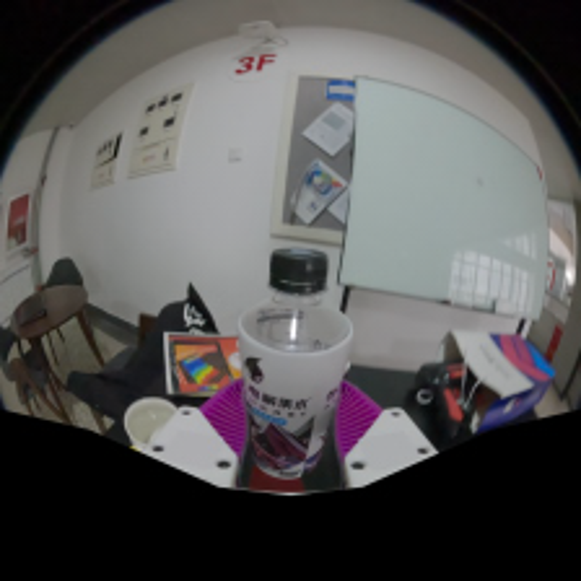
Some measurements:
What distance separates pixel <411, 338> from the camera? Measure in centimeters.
120.2cm.
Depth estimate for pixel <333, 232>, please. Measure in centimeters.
111.4cm.
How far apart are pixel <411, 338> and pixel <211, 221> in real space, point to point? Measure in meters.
1.381m.
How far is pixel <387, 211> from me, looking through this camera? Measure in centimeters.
68.1cm.
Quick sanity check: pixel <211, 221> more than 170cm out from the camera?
No.
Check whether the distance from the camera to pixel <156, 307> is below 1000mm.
No.
